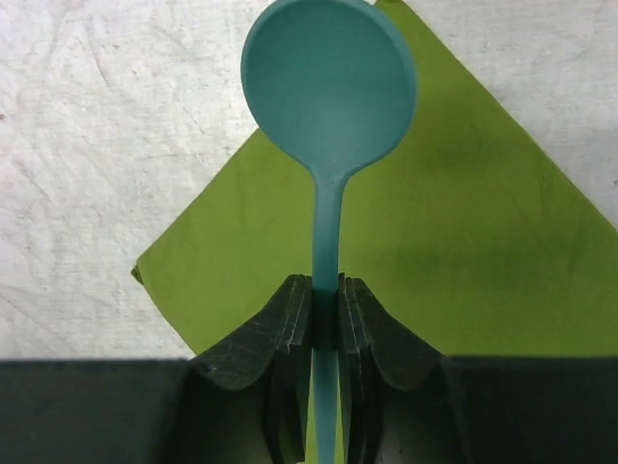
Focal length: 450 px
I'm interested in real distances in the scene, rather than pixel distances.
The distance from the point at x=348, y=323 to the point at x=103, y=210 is 200 mm.
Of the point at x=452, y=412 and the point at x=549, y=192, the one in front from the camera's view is the point at x=452, y=412.
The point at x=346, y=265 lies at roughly 217 mm from the camera.
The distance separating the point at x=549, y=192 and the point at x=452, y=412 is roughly 179 mm.
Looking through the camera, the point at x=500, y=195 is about 191 mm away.
